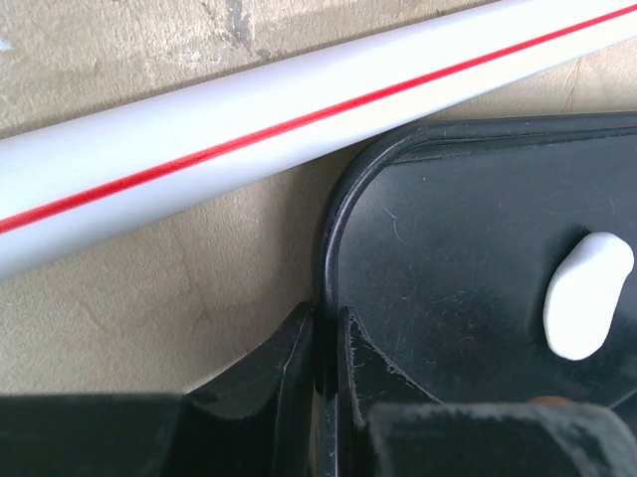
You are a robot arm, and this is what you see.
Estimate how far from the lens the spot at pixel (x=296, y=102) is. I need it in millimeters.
98 mm
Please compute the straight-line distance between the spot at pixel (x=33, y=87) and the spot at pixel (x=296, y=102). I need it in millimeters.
57 mm
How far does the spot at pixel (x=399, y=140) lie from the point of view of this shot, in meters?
0.120 m
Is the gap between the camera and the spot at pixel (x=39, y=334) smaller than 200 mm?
yes
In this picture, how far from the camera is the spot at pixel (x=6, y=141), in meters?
0.086 m
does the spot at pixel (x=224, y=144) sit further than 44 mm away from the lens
yes
